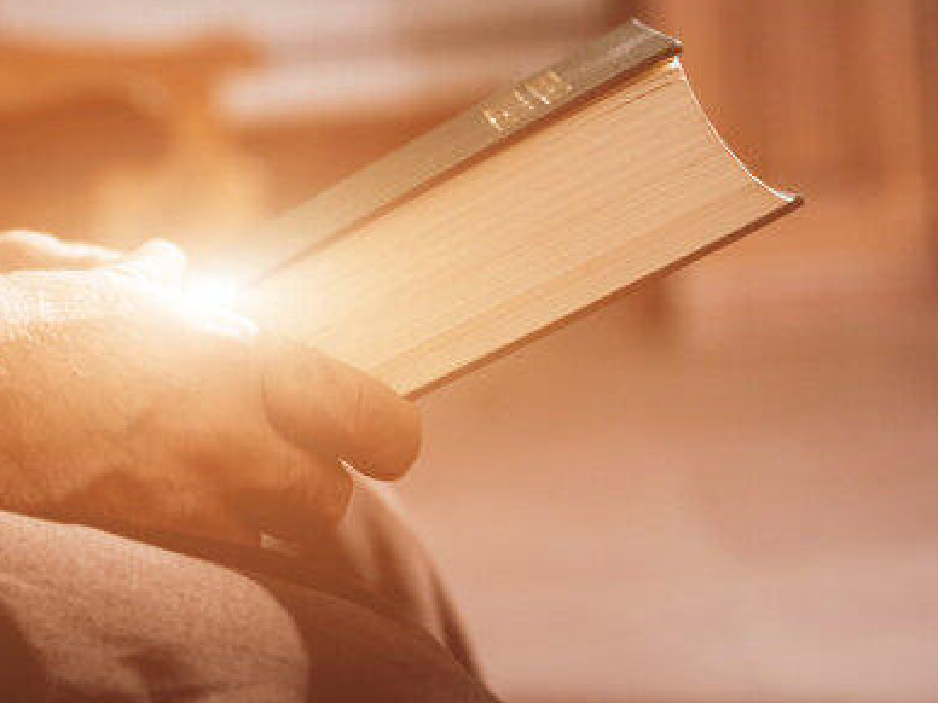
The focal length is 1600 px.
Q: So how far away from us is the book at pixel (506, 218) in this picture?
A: 458mm
